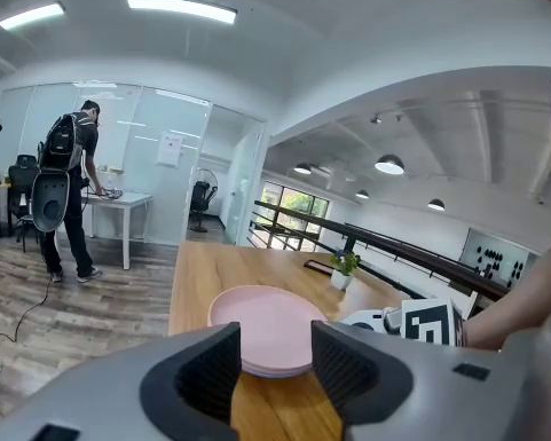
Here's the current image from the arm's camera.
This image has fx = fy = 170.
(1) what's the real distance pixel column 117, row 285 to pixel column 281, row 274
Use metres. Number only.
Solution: 1.62
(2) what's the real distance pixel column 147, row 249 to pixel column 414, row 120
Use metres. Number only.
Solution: 5.12
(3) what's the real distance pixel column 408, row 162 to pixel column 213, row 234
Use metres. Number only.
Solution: 5.54
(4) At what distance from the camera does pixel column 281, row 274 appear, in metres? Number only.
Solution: 0.65
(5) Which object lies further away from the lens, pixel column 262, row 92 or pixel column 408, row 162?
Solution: pixel column 408, row 162
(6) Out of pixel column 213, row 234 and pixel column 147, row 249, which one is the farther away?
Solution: pixel column 213, row 234
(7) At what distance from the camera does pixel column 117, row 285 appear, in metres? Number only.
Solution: 1.19
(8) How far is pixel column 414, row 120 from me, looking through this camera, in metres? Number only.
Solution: 2.66
